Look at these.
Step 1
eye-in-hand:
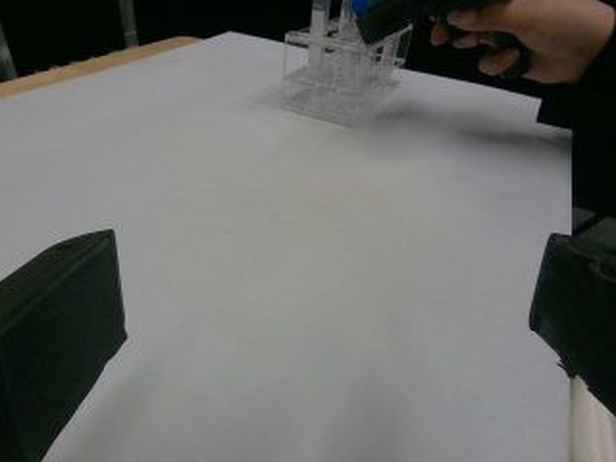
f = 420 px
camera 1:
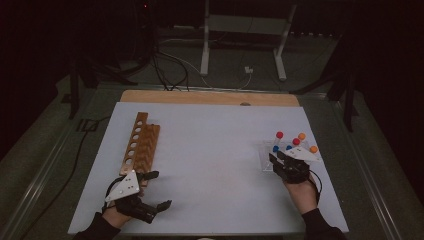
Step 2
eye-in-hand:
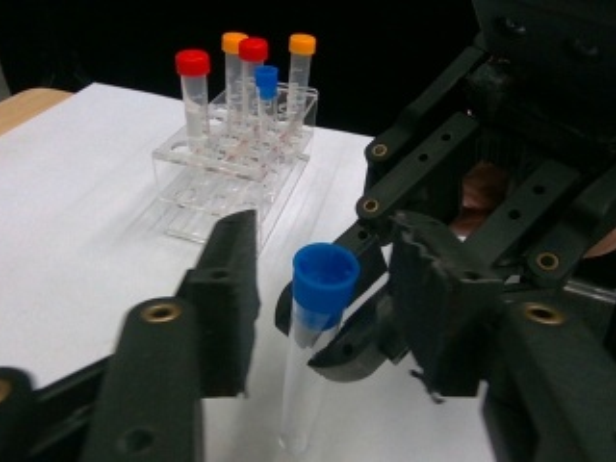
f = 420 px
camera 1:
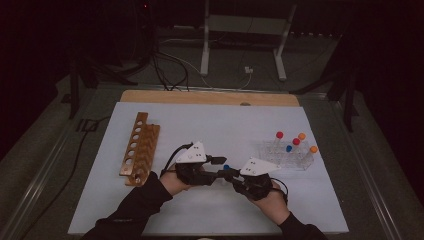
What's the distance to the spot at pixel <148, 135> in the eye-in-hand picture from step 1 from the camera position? 35.6cm.
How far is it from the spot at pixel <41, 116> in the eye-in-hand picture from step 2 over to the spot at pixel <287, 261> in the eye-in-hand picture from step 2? 34.1cm.
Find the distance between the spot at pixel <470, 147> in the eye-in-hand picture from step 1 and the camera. 39.6cm.
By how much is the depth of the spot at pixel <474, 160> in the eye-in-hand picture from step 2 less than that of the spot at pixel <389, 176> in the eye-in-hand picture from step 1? 18.6cm.
